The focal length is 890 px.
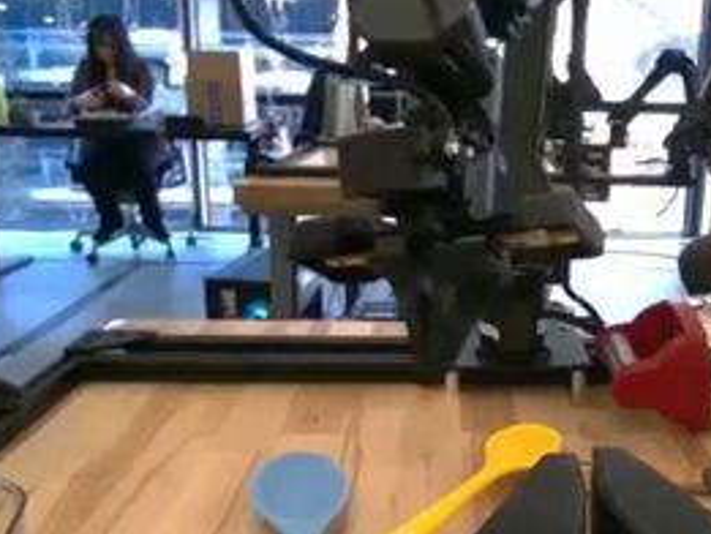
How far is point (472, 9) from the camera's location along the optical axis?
466 millimetres

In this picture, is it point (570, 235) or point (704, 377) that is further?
point (704, 377)

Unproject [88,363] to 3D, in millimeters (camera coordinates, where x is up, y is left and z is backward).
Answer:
(-82, 216, -775)

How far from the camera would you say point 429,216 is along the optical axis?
1.639 feet

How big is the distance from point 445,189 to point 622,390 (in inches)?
9.04

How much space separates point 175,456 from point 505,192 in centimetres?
28.8

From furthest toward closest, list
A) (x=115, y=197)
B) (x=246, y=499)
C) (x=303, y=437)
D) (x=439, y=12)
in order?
(x=115, y=197) → (x=303, y=437) → (x=246, y=499) → (x=439, y=12)

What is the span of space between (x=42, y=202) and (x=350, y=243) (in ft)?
14.361

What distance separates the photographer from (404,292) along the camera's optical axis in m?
0.510

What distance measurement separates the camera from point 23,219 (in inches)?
184.00

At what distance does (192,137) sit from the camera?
3783 millimetres

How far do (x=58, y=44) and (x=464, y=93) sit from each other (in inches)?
180.52

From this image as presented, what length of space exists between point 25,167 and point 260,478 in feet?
14.383

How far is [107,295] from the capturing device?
404.0 cm

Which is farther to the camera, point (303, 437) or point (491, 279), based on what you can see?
point (303, 437)

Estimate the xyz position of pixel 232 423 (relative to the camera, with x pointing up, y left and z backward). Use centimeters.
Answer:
(-11.7, 8.8, -67.4)

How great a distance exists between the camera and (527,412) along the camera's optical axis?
2.176ft

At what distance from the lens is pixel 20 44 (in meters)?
4.740

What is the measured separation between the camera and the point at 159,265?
4509mm

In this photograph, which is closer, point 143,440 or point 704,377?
point 704,377

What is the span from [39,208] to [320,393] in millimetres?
4216

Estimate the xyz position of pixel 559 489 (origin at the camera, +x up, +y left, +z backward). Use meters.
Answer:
(-0.023, -0.021, -0.088)

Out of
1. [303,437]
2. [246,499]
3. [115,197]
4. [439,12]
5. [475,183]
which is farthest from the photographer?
[115,197]
